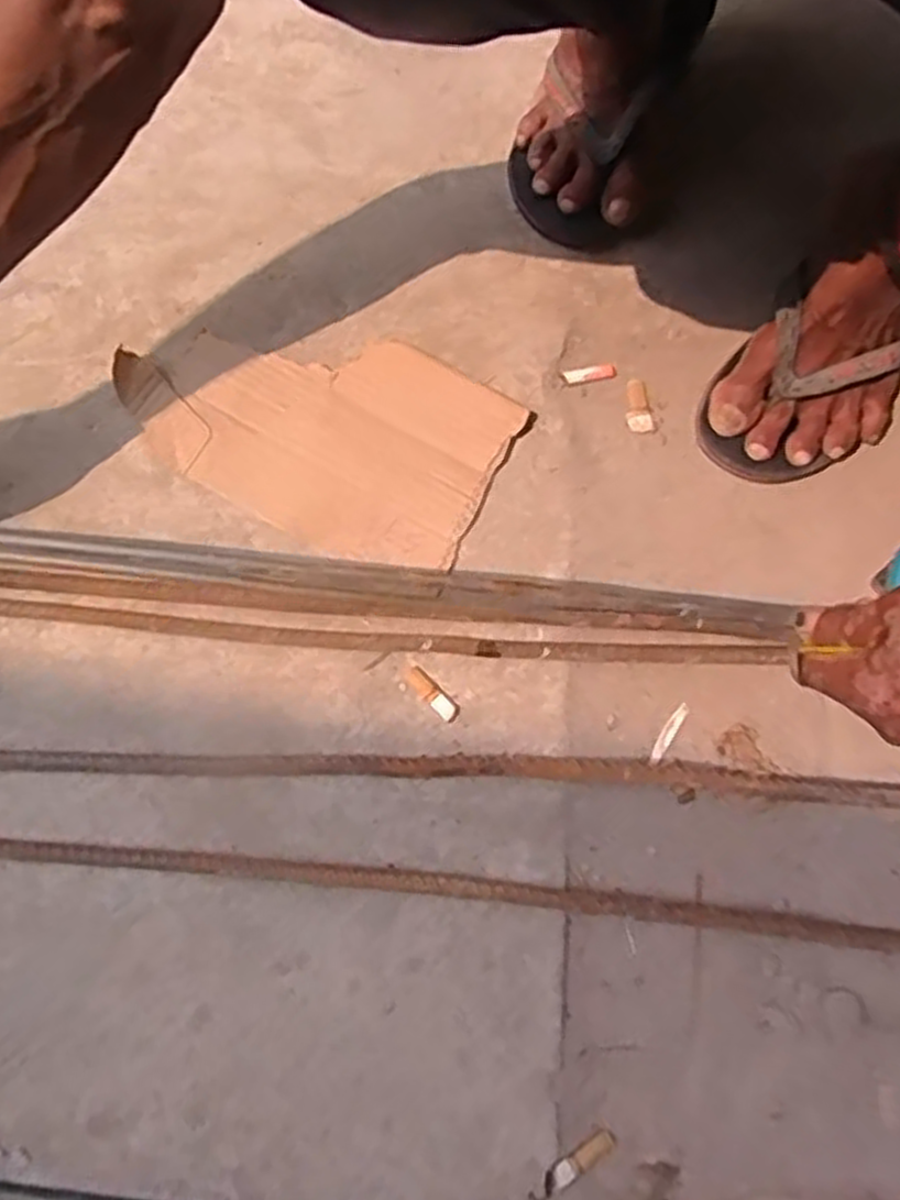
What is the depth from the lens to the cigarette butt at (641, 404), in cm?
61.6
